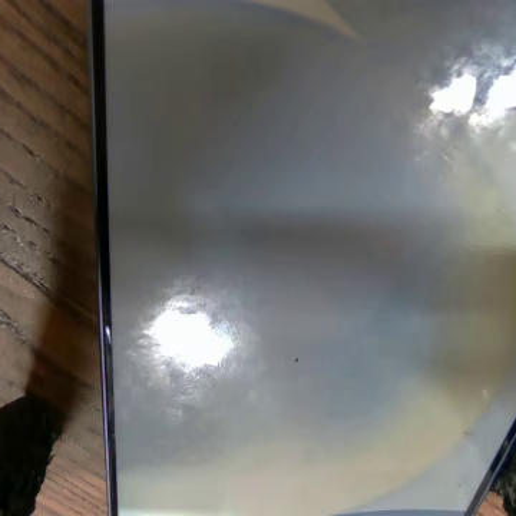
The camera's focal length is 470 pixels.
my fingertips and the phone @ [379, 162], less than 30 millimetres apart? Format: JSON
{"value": false}
